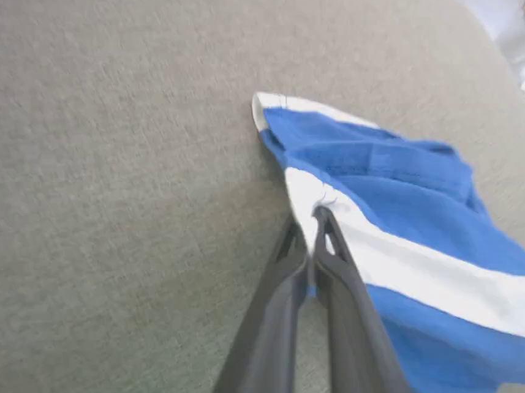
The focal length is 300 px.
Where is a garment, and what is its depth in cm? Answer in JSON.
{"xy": [461, 289], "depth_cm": 15.6}
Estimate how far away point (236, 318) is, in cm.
13.8
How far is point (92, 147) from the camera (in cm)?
13.3
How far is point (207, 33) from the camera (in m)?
0.185
